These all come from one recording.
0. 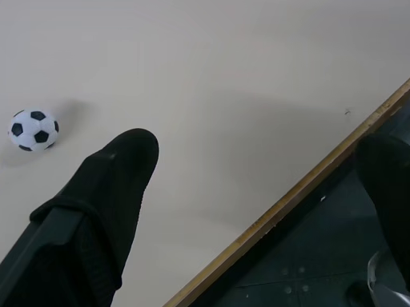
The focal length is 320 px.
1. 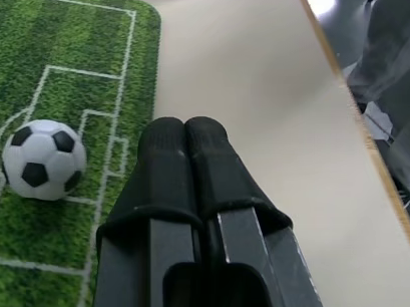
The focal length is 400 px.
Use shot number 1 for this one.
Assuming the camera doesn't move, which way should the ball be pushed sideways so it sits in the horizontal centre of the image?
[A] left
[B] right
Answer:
[B]
